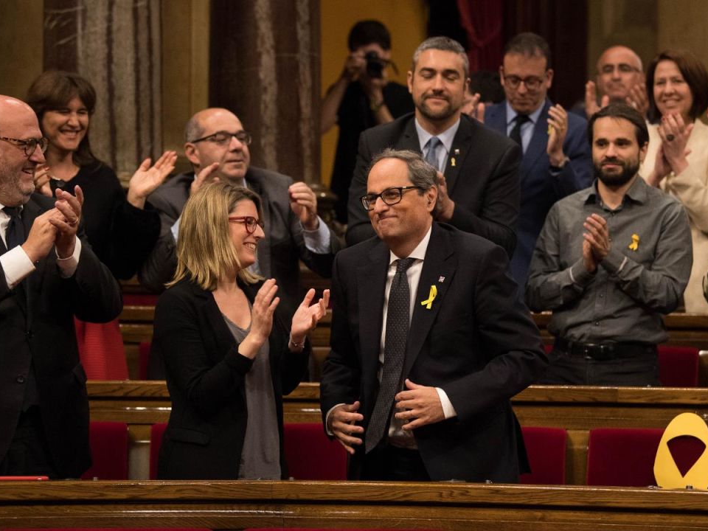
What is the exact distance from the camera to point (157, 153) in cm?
1108

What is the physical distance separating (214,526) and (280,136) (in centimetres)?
649

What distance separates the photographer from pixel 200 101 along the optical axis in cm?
1332

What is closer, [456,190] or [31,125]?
[31,125]

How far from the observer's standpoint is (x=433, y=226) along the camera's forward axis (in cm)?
631

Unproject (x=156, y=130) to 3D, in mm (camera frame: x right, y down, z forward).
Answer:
(-817, -560, 11064)

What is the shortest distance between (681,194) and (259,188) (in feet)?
5.43

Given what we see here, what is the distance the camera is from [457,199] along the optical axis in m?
7.93

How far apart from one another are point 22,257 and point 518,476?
1.26 metres

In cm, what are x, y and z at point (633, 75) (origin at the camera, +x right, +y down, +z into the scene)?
(115, -78, 1100)

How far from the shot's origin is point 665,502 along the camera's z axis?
5271mm

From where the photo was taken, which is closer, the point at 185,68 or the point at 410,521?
the point at 410,521

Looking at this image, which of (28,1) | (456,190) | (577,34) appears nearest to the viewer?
(456,190)

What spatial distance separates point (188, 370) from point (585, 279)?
6.28 feet

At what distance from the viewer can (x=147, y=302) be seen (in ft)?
36.6

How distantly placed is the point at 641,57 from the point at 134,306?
7372 mm

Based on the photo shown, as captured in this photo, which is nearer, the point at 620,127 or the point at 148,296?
the point at 620,127

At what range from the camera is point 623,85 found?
1098 centimetres

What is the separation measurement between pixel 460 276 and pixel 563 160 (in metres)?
3.16

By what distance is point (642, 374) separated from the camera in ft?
26.0

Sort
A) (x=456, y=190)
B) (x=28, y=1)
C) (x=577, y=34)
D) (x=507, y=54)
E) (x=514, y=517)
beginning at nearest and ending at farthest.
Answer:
(x=514, y=517) → (x=456, y=190) → (x=507, y=54) → (x=28, y=1) → (x=577, y=34)

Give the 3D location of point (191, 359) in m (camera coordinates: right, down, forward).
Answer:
(-0.38, 0.22, 6.27)

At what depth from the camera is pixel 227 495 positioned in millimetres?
5456
